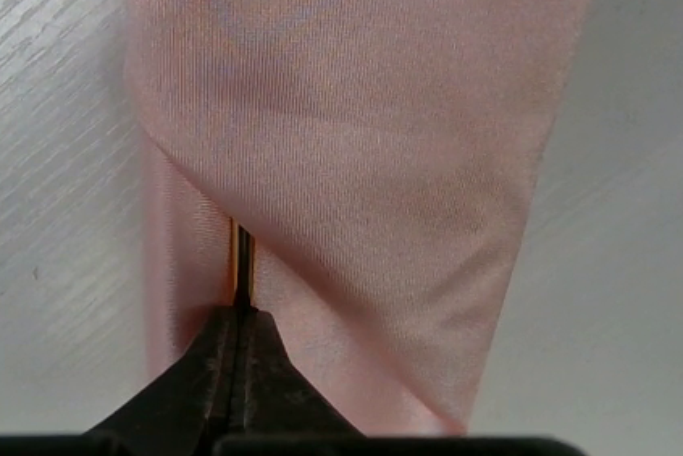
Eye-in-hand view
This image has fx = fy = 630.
* **the cloth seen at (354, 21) observed depth (mm):** 128
* **the cloth lateral displacement from the jaws (mm):** right 24
